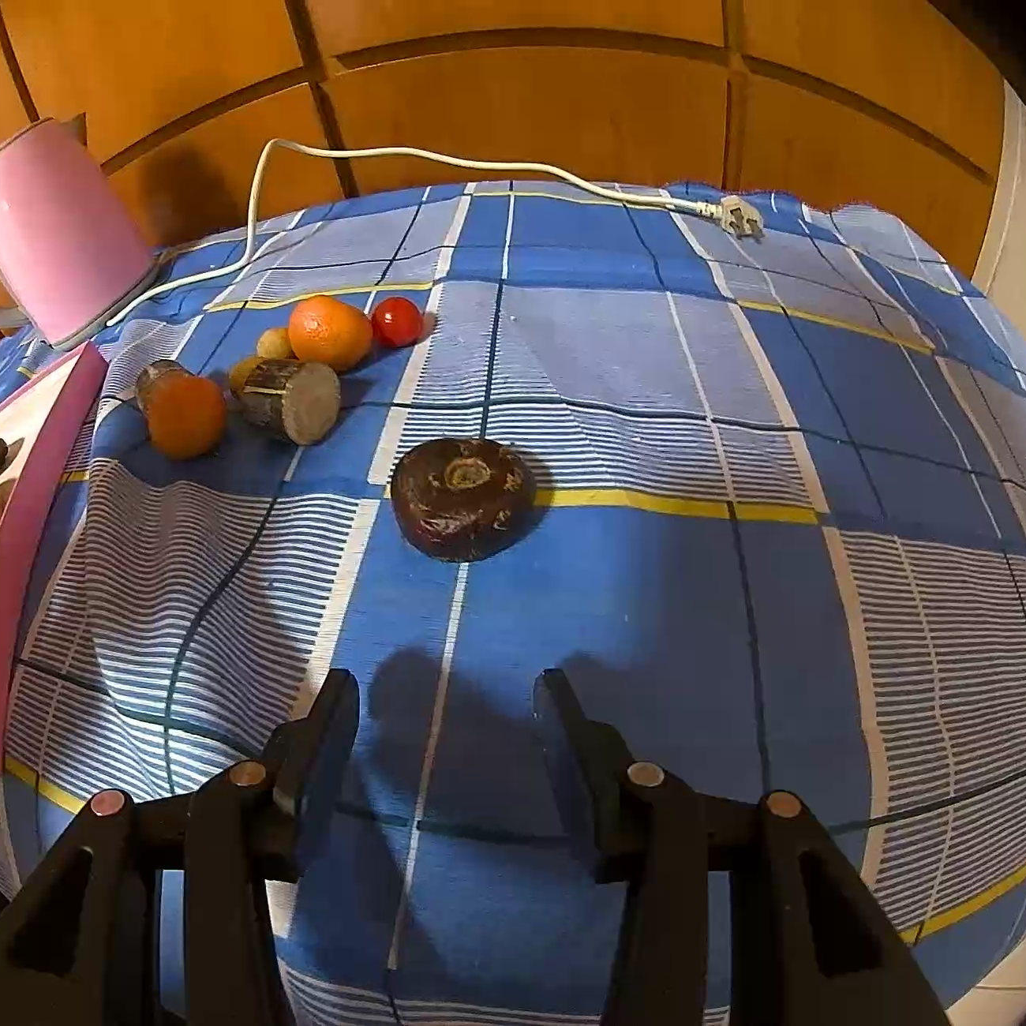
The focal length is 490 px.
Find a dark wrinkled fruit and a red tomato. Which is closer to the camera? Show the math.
Dark wrinkled fruit: pixel (462, 496), depth ≈ 14.3 cm
Red tomato: pixel (396, 318), depth ≈ 21.4 cm
Compare the depths: 14.3 < 21.4
Answer: dark wrinkled fruit
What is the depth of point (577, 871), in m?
0.098
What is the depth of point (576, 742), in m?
0.086
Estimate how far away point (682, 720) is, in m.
0.115
